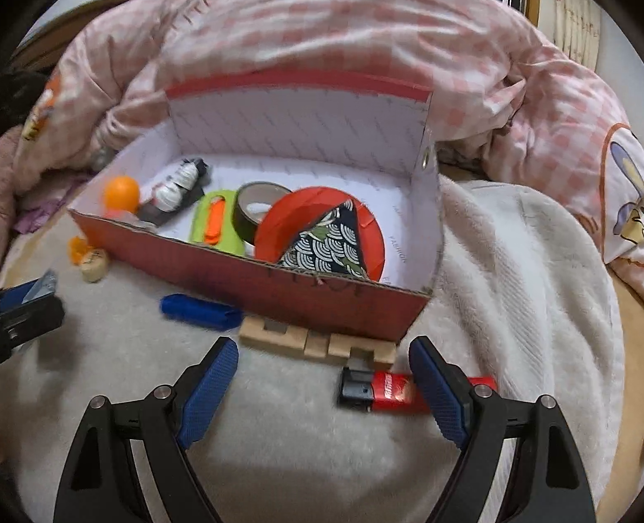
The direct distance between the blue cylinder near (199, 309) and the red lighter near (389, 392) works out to 104 mm.
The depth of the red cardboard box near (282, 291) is 107 mm.
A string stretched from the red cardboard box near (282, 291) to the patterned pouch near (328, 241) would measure 31 mm.
